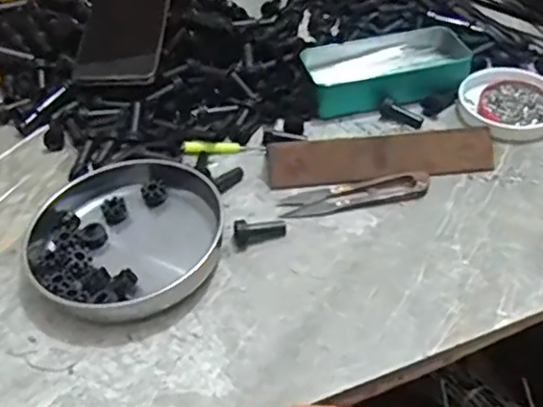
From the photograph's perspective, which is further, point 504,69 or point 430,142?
point 504,69

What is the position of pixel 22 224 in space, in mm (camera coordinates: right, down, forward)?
(-197, 16, 505)

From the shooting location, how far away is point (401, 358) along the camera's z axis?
0.397m

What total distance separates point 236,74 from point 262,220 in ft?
0.570

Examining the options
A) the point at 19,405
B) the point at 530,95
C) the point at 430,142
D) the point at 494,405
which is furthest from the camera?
the point at 494,405

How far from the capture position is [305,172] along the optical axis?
0.513 m

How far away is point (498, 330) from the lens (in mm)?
409

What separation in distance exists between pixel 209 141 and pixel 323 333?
217mm

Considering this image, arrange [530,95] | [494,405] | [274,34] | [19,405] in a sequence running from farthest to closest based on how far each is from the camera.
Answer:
[494,405] > [274,34] > [530,95] > [19,405]

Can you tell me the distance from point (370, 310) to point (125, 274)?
0.171 metres

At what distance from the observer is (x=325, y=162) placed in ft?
1.682

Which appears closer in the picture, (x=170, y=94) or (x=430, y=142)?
(x=430, y=142)

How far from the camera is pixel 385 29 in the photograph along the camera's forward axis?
0.681 metres

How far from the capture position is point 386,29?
0.680 meters

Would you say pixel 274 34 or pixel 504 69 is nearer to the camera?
pixel 504 69

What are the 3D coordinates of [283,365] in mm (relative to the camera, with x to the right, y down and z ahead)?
(7, 101, 396)

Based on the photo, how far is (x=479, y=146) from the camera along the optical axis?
51.2cm

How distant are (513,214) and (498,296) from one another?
81 mm

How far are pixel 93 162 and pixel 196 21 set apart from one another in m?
0.194

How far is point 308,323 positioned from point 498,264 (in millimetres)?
144

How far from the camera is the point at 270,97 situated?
1.915 feet

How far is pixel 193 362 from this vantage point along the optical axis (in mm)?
403

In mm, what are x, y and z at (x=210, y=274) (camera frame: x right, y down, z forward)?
(-43, 50, 455)
